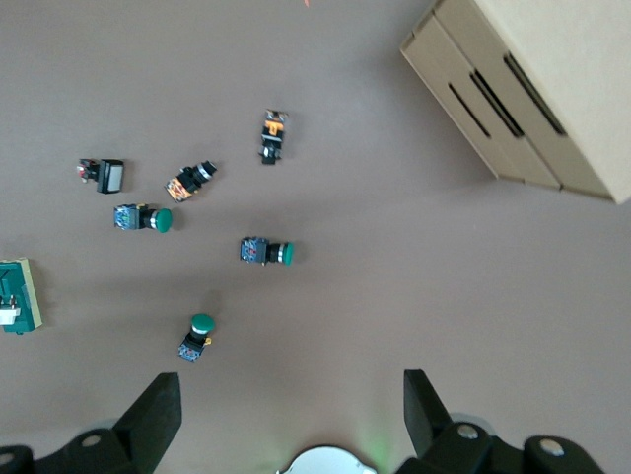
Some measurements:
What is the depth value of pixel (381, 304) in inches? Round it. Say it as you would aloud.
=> twenty-five inches
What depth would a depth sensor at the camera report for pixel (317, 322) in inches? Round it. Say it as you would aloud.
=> twenty-five inches
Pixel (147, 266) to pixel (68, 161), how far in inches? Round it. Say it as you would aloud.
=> eight inches
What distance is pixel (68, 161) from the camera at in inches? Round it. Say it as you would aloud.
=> twenty-three inches
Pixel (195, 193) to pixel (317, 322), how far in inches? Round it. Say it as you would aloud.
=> eleven inches
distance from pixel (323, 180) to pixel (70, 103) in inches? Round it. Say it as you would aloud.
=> sixteen inches
